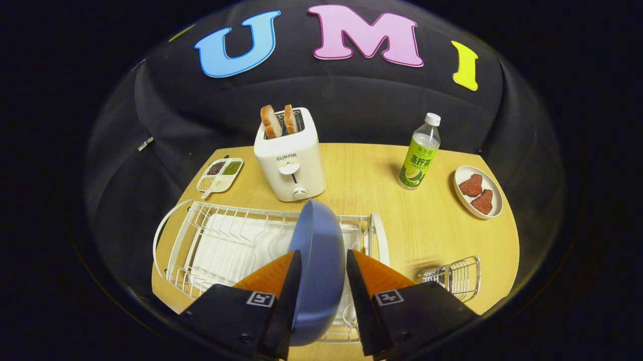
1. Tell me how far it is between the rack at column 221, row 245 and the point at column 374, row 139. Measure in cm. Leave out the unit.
61
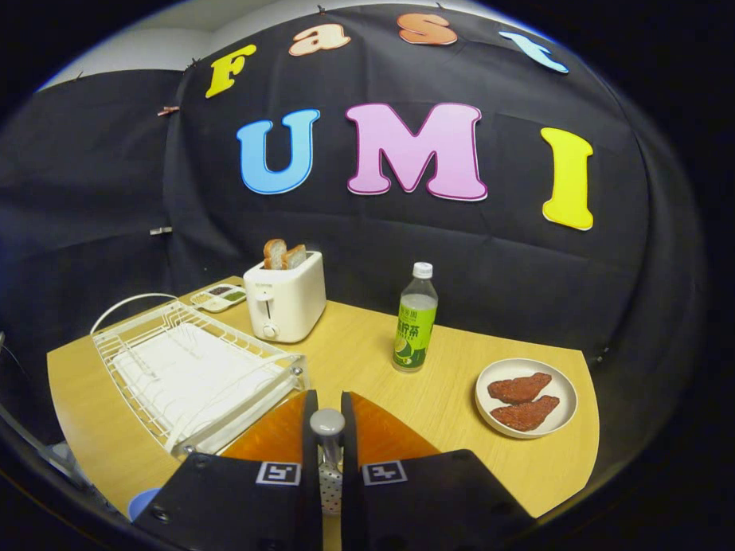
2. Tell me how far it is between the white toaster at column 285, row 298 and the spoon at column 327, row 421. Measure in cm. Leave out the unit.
38
